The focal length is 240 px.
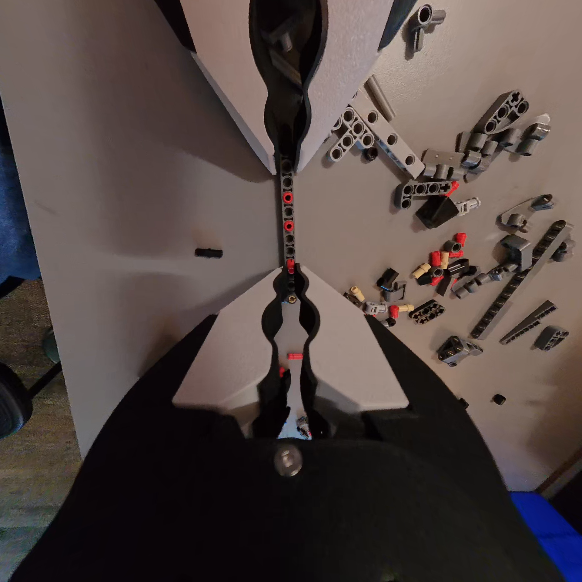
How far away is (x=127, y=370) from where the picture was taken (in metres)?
0.189

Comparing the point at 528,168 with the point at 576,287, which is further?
the point at 576,287

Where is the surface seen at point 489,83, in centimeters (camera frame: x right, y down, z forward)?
(10.9, -11.4, 13.4)

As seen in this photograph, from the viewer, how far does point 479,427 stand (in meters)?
0.275

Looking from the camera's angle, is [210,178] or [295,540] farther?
[210,178]

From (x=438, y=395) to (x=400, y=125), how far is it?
0.143 metres

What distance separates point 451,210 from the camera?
0.150 meters

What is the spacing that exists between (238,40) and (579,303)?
1.021 feet

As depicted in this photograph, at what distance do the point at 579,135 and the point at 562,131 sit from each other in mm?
13

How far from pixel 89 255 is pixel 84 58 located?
97mm

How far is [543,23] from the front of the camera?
0.410 ft

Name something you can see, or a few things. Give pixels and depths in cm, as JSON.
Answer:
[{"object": "beam", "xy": [456, 267], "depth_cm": 17.4}]

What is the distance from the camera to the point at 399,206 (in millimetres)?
153

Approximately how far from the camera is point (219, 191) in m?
0.142

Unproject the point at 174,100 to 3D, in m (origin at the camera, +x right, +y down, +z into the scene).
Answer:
(-0.058, -0.095, 0.122)

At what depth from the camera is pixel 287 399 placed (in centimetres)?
22.2

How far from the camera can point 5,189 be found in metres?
0.134

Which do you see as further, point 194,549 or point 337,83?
point 337,83
